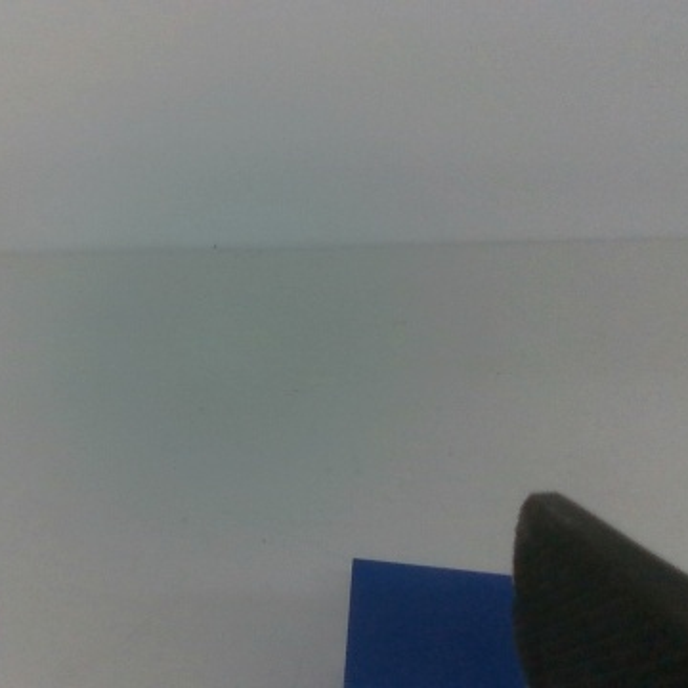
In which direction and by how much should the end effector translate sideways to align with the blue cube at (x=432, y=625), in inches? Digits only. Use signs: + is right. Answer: 2.4
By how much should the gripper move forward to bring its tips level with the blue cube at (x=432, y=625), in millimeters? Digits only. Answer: 116
